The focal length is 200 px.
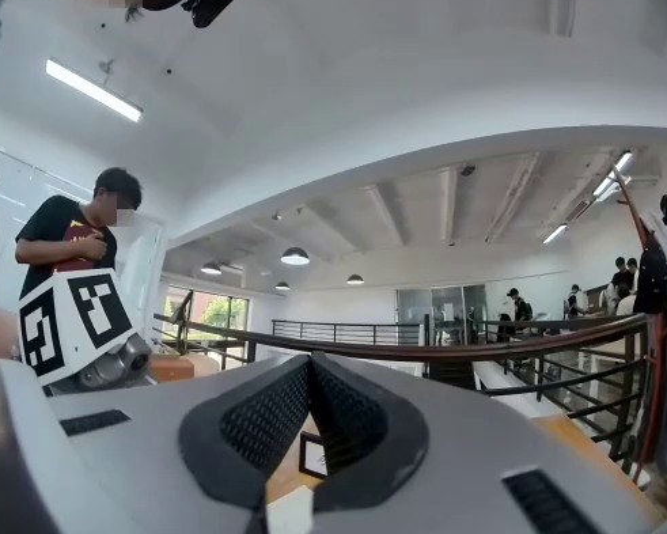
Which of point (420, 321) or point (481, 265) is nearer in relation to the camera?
point (481, 265)

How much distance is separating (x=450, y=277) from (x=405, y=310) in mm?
1830

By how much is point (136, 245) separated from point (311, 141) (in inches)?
131.86

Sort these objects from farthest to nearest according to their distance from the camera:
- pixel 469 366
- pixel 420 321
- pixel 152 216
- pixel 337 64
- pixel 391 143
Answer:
1. pixel 420 321
2. pixel 469 366
3. pixel 152 216
4. pixel 337 64
5. pixel 391 143

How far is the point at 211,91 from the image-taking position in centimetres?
190.6

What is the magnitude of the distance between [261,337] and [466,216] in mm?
5523

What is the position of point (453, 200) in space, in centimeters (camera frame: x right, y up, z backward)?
(258.3, 138.2, -400.0)

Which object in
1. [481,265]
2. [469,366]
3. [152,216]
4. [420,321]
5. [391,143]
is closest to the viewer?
[391,143]

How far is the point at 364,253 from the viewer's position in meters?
7.362

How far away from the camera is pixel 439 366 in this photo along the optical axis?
3.017 feet

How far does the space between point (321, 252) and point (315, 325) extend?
2742 millimetres

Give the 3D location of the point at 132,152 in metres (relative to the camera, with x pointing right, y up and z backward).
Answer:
(-3.395, 1.923, -2.232)

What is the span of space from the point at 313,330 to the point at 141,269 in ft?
19.530

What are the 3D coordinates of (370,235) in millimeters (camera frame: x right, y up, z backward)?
(1110, 929, -6108)

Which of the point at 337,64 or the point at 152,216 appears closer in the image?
the point at 337,64

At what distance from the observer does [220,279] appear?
624.0 cm

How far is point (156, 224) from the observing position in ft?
8.481

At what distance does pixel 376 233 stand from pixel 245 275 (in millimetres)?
4527

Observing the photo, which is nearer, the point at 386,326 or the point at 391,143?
the point at 391,143

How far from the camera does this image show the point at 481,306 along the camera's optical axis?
6070 mm

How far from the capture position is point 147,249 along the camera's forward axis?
252.3 centimetres

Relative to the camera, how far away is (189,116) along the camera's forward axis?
216.0 centimetres

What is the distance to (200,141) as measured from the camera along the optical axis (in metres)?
2.653
